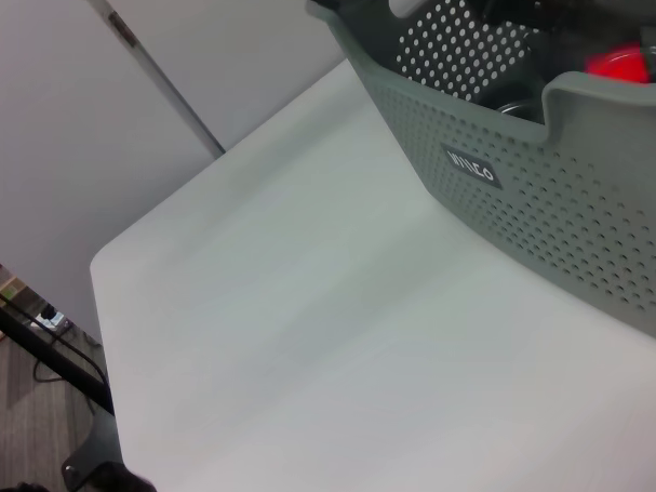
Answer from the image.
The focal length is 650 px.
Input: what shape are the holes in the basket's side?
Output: Small and round
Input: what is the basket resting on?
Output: The basket is on the white tabletop.
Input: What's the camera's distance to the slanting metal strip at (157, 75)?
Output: 80.5 centimetres.
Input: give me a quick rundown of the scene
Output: A grey-green perforated plastic basket with a few items in it sits on a white tabletop with rounded corners. Behind the table is a pale wall or panel with a slanting metal strip. At the lower left there are black bars and cables, with a wood-look floor below.
